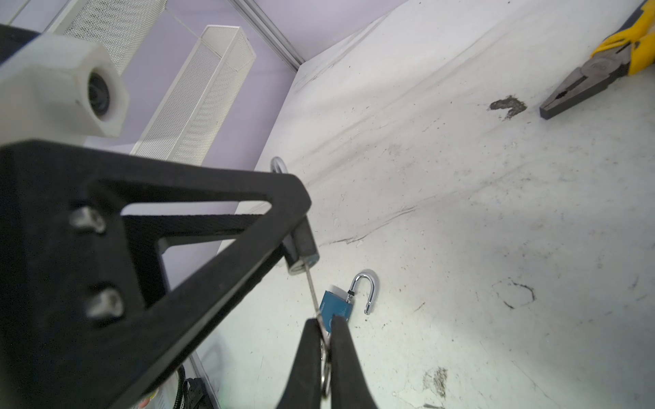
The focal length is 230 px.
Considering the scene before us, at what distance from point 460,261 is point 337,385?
7.26 inches

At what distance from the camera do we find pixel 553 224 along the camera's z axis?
17.3 cm

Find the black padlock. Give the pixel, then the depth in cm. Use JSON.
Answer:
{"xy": [301, 248], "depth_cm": 8.7}

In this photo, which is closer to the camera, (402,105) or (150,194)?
(150,194)

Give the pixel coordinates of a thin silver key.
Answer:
(318, 312)

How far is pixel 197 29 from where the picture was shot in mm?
536

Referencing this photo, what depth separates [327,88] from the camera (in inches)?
19.99

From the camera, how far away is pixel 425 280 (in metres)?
0.22

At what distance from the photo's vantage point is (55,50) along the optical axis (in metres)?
0.09

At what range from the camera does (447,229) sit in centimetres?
22.2

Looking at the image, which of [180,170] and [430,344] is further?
[430,344]

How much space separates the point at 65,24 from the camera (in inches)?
15.08

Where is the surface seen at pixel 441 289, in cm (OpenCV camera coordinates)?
(10.5, 7.6, 20.5)

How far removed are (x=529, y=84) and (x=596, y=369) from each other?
221 mm

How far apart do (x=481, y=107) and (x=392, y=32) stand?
264 mm

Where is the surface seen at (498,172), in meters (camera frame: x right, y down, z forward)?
(0.161, -0.022, 0.211)

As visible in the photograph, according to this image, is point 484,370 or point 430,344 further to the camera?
point 430,344

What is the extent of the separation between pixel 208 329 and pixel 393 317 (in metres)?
0.18

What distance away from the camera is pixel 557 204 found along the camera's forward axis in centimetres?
17.6
